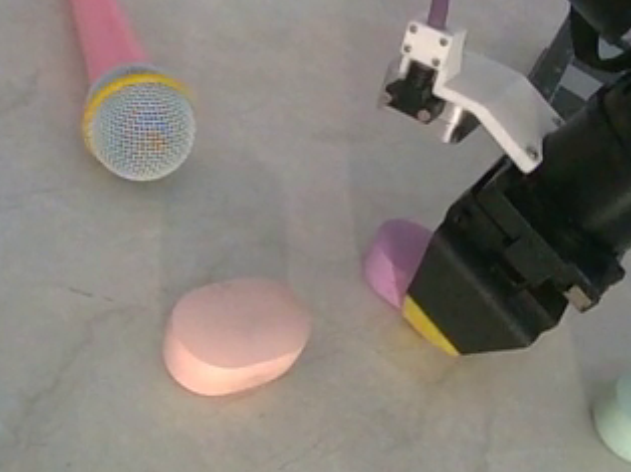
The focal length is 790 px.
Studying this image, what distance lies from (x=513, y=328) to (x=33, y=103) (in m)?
0.253

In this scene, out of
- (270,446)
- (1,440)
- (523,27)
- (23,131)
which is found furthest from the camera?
(523,27)

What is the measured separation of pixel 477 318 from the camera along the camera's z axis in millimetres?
332

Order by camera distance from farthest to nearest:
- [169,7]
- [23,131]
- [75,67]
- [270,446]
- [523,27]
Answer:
[523,27] > [169,7] > [75,67] > [23,131] > [270,446]

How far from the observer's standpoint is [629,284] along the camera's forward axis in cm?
47.6

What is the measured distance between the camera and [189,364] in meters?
0.302

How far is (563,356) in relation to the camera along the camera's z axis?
41.0cm

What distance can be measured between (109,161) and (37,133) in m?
0.050

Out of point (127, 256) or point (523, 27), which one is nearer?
point (127, 256)

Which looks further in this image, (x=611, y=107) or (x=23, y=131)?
(x=23, y=131)

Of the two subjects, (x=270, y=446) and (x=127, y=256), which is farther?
(x=127, y=256)

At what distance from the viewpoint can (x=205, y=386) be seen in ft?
1.011

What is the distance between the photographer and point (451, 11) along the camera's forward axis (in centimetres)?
64.9

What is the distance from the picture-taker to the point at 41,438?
0.923ft

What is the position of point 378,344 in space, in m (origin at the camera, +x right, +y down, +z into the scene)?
(0.029, 0.049, 0.368)

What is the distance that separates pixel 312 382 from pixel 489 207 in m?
0.107

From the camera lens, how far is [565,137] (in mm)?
307

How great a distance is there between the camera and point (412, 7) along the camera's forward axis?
2.059 feet

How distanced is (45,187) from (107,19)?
0.361ft

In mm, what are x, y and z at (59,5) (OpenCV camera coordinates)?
(-150, -135, 453)

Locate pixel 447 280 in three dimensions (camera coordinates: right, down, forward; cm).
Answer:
(5.5, 1.8, 33.2)

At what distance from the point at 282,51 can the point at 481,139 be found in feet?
0.477

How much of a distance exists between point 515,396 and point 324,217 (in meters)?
0.128
